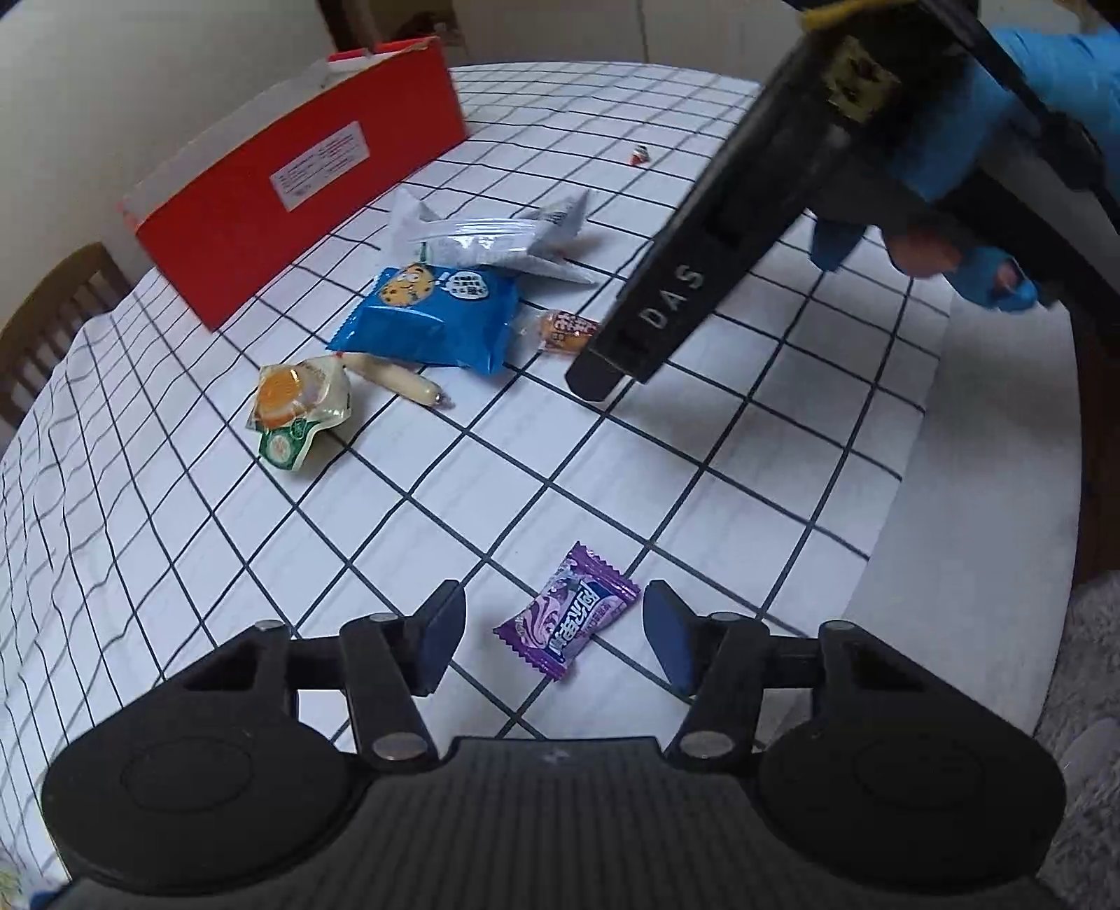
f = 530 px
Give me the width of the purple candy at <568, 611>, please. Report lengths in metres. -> Roughly 0.023 m.
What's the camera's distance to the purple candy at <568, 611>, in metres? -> Depth: 0.168 m.
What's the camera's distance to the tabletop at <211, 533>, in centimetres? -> I'd estimate 22.7 cm.
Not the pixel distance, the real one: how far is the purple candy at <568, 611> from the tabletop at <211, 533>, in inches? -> Estimated: 7.5 in.
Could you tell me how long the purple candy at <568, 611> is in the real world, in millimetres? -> Maybe 43 mm.
